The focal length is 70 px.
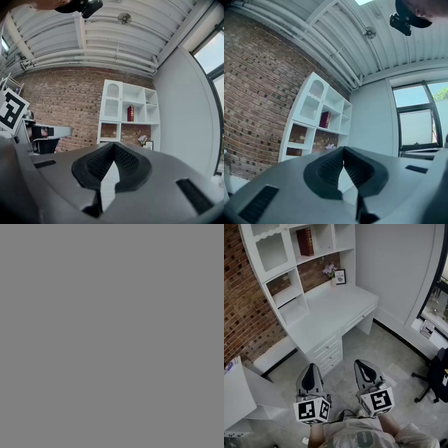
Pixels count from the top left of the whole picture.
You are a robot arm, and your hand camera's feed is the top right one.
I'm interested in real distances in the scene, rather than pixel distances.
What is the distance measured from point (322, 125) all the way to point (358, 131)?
0.846 meters

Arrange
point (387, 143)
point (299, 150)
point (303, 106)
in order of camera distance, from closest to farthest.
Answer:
point (303, 106)
point (299, 150)
point (387, 143)

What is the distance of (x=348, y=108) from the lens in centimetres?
146.0

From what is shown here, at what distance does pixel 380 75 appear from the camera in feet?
4.683

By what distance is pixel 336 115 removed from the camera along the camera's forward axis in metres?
1.215

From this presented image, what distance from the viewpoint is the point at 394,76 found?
125.5 centimetres

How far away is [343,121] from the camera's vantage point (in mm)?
1425

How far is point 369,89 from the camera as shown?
1.647 metres

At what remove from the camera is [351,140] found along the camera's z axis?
1.496 metres

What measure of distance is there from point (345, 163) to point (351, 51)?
1.855 m

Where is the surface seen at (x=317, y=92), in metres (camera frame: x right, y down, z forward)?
(-0.236, -0.258, 0.883)

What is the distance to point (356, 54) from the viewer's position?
1.280 m

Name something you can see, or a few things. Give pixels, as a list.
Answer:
- brick wall (245, 100)

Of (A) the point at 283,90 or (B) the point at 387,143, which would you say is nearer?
(A) the point at 283,90

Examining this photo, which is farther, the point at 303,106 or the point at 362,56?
the point at 362,56

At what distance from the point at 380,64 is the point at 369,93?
775 mm

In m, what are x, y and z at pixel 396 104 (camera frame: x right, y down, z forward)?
(1.425, -0.167, 1.308)

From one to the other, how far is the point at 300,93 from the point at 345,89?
1397 mm
